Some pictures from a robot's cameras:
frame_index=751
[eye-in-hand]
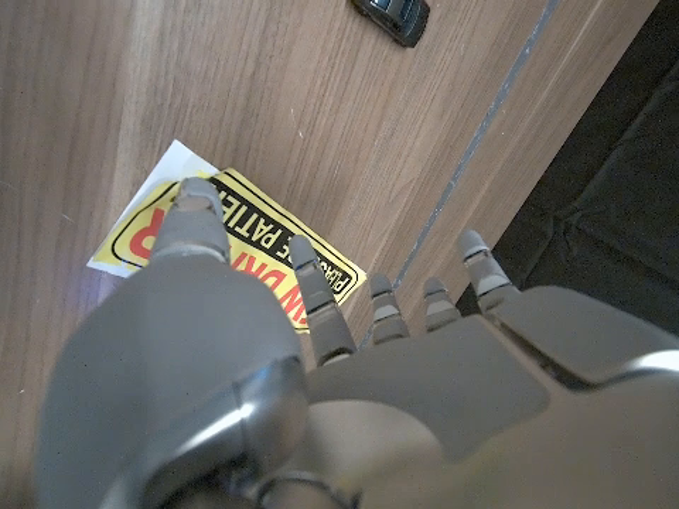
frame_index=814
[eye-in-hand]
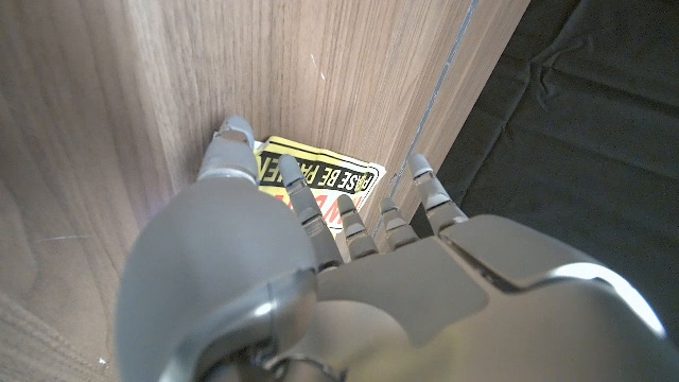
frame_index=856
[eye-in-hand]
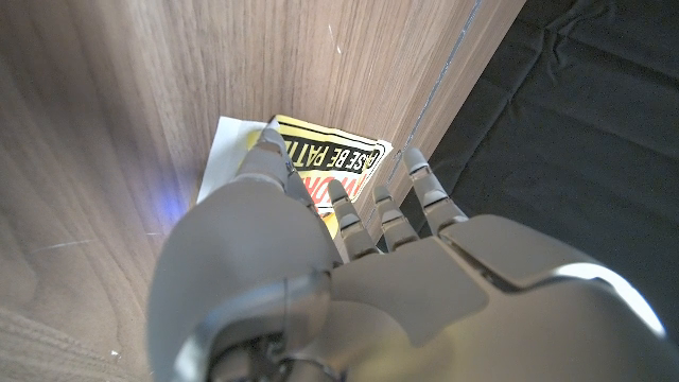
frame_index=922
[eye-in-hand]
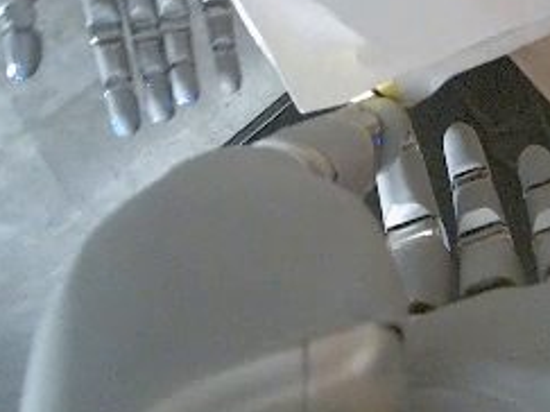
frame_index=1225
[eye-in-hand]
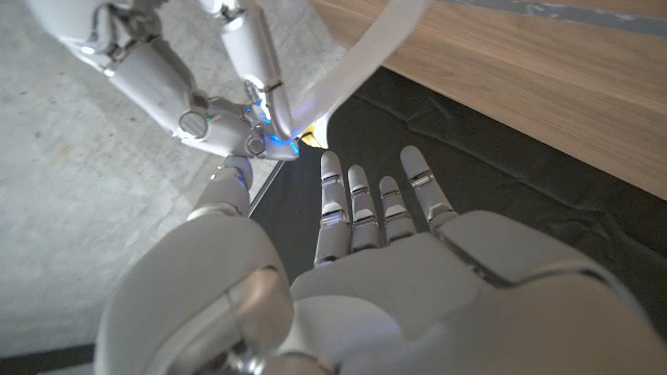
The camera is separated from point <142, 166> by 0.73 meters.
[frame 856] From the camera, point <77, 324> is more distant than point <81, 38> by 0.07 meters.
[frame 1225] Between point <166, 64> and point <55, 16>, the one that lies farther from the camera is point <166, 64>.
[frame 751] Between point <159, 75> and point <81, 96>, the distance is 0.04 meters.
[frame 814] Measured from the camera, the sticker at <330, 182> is 0.28 meters away.
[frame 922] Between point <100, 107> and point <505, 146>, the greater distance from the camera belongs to point <100, 107>.
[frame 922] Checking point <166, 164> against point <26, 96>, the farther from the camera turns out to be point <166, 164>.
